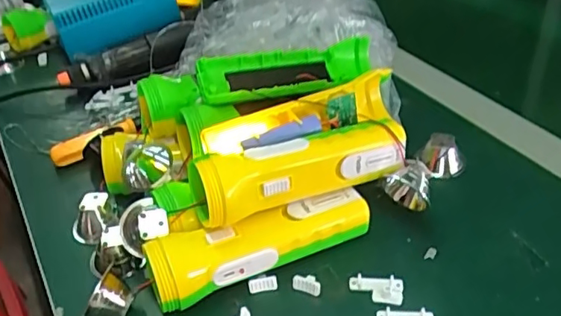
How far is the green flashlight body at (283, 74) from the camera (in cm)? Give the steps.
Opposite edges: (197, 83), (369, 58)
Real span ~ 14.7 cm
Span in the image = sqrt((369 - 197)**2 + (83 - 58)**2) = 174 px
Focal length ~ 560 px
Depth = focal length * real span / span in the image = 560 * 14.7 / 174 = 47.3 cm
